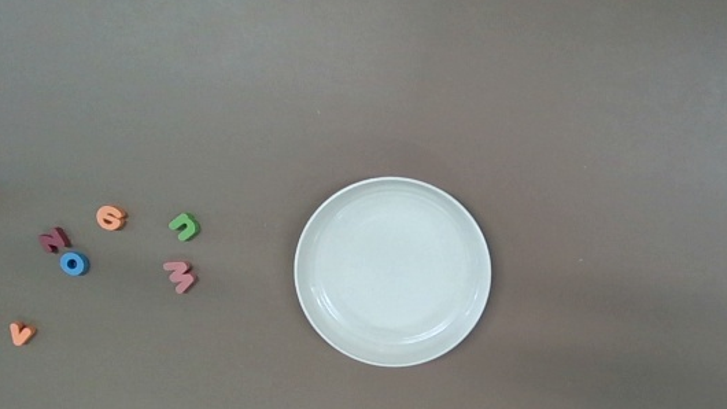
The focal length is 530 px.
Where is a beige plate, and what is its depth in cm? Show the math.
Pixel: (392, 273)
Edge pixels: (294, 272), (491, 272)
Span in pixels = 491 - 294 = 197 px
True span: about 20.1 cm
Distance = focal length * true span / span in pixels = 530 * 20.1 / 197 = 54.1 cm
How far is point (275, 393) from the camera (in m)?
0.595
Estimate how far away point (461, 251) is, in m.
0.546
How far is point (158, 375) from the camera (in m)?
0.593
